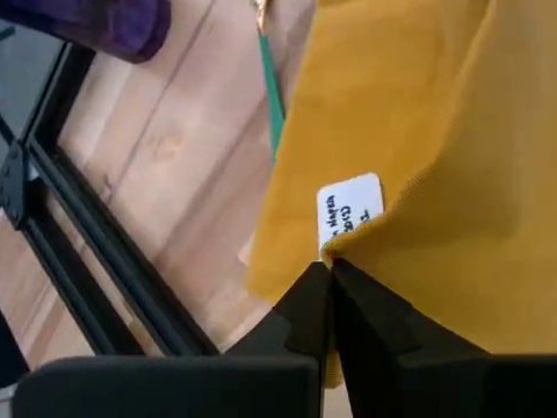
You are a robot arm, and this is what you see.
Operator: Say the depth of the point at [504, 203].
Robot: 0.130 meters
Operator: Say the depth of the point at [94, 220].
Robot: 0.299 meters
Operator: Say the depth of the point at [134, 106].
Robot: 0.305 meters
Operator: Say the depth of the point at [267, 261].
Robot: 0.218 meters
Operator: Say the depth of the point at [214, 276].
Robot: 0.253 meters
